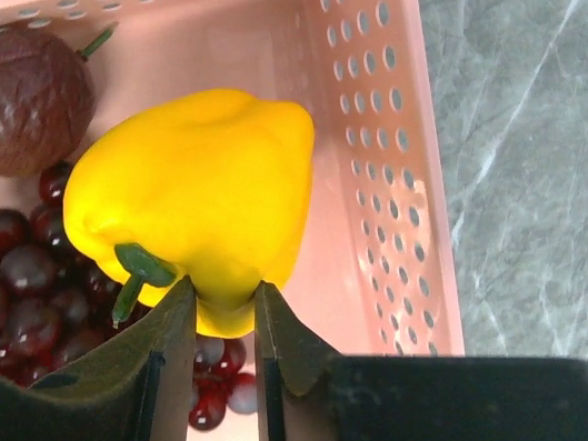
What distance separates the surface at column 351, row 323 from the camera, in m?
Around 0.271 metres.

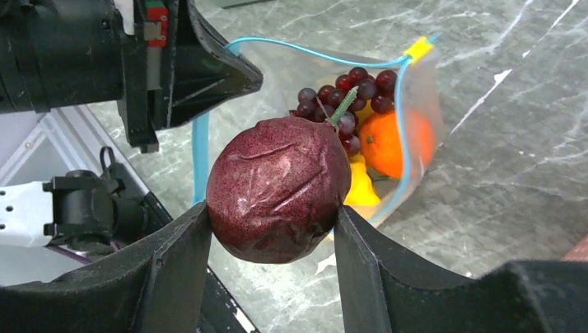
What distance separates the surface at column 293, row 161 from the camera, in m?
Around 0.131 metres.

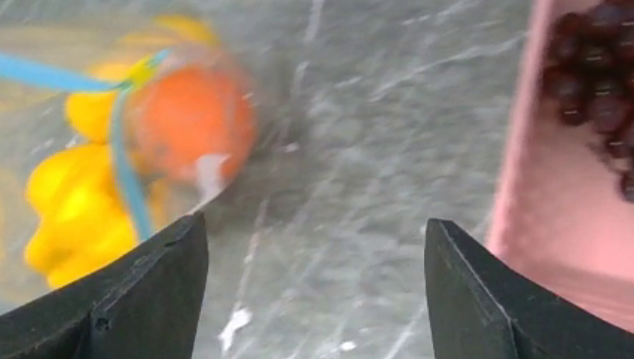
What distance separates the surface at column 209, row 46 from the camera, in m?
Around 0.452 metres.

